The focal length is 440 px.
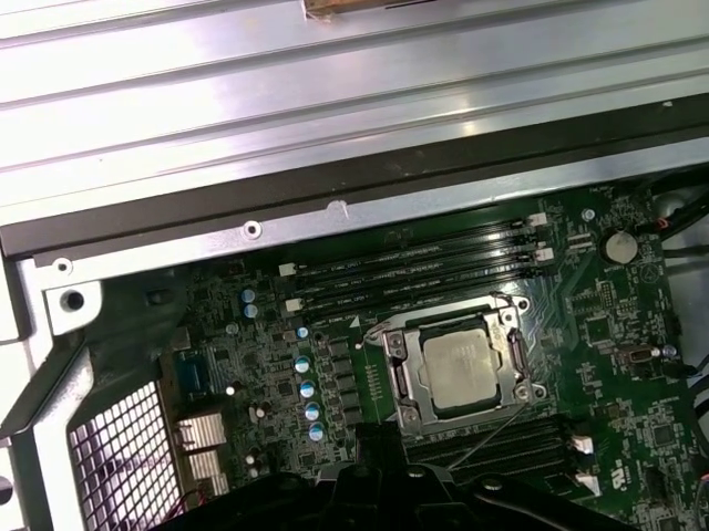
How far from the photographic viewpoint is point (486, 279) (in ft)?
0.875

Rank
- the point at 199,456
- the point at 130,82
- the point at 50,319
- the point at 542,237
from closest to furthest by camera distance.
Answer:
the point at 50,319
the point at 199,456
the point at 542,237
the point at 130,82

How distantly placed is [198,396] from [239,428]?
0.032m

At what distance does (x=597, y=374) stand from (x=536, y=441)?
0.187ft

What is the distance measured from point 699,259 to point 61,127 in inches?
16.79

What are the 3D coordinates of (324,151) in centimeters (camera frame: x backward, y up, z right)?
(-28.6, 7.7, -1.8)

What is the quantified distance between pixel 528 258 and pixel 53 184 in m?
0.300

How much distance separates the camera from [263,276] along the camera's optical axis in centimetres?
26.3

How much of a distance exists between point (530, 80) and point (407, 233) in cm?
13.8

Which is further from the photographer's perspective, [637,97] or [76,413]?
[637,97]

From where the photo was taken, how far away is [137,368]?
0.188 m

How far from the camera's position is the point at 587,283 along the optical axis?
0.272 meters

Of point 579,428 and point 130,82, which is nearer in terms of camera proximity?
point 579,428

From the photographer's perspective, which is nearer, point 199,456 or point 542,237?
point 199,456

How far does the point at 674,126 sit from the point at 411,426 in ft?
0.670

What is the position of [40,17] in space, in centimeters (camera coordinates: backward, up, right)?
(-27.4, 16.0, -19.6)

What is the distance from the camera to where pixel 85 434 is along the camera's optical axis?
0.526 feet

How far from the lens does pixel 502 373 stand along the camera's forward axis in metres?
0.262

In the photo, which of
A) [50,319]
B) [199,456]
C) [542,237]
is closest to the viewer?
[50,319]

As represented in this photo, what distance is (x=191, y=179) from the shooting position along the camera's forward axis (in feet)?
0.926

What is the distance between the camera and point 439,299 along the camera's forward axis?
10.48 inches

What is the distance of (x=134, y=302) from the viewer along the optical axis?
0.160 metres

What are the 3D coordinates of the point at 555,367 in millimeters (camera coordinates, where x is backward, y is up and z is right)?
(-271, -61, 126)
